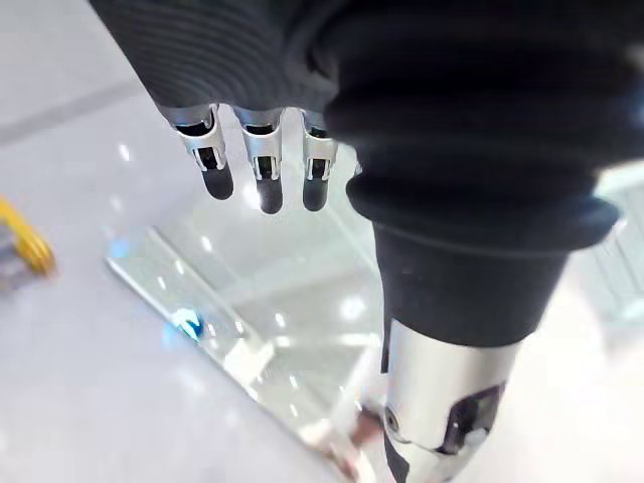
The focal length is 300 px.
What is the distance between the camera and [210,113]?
0.395 feet

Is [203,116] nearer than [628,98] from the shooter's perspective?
No

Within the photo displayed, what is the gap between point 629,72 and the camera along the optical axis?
3.8 cm

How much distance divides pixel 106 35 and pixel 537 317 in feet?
2.385

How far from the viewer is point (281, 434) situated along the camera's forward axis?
0.459m

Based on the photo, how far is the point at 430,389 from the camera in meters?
0.078

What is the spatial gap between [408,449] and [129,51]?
133mm

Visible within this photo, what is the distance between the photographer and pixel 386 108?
0.050 meters

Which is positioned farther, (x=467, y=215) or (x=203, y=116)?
(x=203, y=116)

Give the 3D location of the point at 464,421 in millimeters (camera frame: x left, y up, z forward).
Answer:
(-35, -44, 80)

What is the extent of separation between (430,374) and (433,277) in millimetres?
28

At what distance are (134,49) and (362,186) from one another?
61 millimetres

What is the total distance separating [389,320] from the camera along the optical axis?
7.9 cm

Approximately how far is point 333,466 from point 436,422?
0.501m

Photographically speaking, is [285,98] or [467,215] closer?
[467,215]

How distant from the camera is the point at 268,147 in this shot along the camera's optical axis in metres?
0.165

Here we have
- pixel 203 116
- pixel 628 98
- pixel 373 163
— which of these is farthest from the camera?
pixel 203 116

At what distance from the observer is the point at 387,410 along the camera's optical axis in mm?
99

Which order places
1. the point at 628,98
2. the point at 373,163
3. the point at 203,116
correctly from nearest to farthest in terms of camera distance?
the point at 628,98, the point at 373,163, the point at 203,116

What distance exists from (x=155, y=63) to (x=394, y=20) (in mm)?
60

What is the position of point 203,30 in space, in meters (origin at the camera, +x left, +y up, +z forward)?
(0.025, 0.044, 0.061)

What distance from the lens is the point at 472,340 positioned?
65mm

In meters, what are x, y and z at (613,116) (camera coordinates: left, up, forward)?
(-0.038, 0.018, 0.040)
